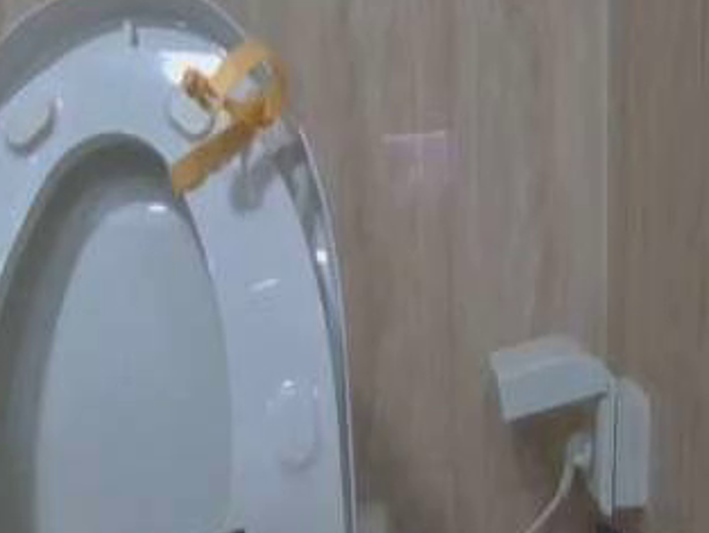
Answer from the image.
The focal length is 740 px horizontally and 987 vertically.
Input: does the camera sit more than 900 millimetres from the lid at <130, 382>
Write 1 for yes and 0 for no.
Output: 0
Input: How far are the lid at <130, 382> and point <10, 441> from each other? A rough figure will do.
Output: about 10 centimetres
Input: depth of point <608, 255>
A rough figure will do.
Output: about 86 centimetres
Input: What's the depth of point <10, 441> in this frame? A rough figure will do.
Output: about 59 centimetres
